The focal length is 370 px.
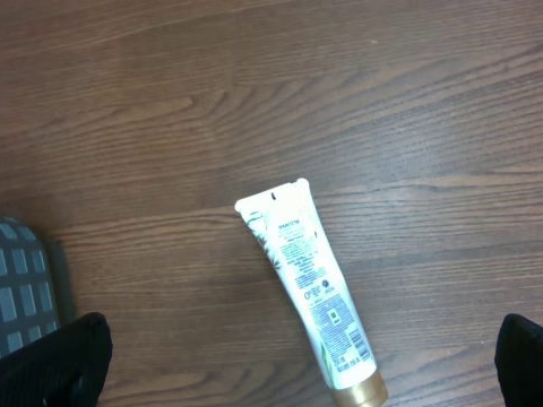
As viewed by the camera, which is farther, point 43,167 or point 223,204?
point 43,167

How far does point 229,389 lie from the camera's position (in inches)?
14.45

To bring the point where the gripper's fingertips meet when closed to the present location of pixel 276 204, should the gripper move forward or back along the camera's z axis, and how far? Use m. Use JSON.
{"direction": "forward", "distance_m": 0.258}

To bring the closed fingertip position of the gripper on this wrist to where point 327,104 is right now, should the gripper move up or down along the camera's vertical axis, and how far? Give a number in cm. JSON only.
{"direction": "up", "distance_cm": 13.7}

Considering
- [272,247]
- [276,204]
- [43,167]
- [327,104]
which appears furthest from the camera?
[43,167]

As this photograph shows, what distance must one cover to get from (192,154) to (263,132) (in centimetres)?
7.8

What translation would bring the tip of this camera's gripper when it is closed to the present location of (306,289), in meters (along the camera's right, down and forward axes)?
(0.024, 0.042, 0.225)

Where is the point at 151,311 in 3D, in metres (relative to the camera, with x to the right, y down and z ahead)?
(-0.123, 0.112, 0.388)

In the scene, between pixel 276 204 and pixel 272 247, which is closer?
pixel 272 247

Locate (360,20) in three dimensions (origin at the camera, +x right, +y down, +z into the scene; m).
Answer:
(0.094, -0.193, 0.381)

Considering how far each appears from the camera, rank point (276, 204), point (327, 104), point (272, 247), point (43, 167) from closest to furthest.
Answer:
1. point (272, 247)
2. point (276, 204)
3. point (327, 104)
4. point (43, 167)

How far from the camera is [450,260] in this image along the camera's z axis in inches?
13.52

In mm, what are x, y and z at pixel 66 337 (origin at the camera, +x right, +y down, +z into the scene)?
(-44, 29, 82)

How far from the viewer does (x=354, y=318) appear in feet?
1.069

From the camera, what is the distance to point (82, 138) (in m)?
0.419

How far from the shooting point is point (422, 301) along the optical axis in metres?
0.344

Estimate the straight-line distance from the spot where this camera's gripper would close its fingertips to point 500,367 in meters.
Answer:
0.050

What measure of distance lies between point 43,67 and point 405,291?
0.466 metres

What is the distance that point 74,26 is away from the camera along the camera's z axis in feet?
1.430

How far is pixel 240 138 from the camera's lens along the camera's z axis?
1.279 ft

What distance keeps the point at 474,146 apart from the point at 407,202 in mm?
87

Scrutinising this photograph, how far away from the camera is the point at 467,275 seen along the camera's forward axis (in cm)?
33.9

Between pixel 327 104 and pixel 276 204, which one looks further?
pixel 327 104

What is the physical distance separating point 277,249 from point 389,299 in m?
0.123

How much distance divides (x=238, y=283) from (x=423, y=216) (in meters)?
0.197

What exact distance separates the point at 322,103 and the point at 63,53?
30.2cm

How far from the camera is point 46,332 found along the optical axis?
33.6 centimetres
